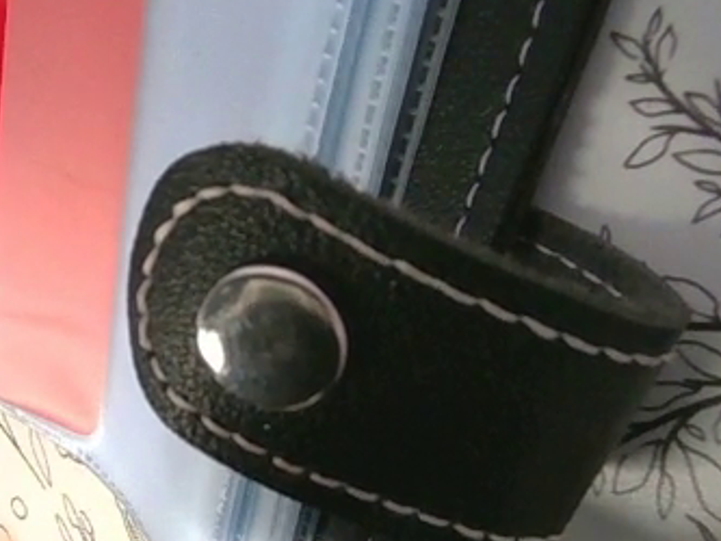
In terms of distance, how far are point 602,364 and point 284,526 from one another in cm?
5.2

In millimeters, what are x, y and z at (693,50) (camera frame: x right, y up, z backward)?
(23, 15, -71)

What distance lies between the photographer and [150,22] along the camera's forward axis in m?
0.095

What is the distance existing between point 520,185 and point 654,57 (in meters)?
0.013

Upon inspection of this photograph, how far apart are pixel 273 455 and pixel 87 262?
5.8 centimetres

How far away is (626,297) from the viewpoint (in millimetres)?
69

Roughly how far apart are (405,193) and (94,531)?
9.2cm

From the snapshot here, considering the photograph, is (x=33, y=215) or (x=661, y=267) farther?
(x=33, y=215)

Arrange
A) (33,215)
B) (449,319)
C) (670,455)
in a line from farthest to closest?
(33,215) > (670,455) > (449,319)

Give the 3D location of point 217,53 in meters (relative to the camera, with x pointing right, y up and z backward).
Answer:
(-0.014, 0.021, -0.090)

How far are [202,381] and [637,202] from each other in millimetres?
37

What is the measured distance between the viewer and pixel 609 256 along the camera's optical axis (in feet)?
0.247

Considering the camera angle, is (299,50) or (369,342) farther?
(299,50)

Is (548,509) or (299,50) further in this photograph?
(299,50)

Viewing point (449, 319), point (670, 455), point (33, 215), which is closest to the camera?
point (449, 319)

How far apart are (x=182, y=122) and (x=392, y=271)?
47 mm

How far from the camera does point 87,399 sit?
0.115 m

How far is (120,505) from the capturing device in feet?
0.449

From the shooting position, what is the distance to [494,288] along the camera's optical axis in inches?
2.19

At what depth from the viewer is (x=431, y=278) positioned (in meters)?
0.055

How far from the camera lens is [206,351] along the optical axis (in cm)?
5.9

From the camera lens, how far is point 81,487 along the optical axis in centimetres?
14.5

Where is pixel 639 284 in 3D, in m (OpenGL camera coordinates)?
(0.020, -0.001, -0.072)
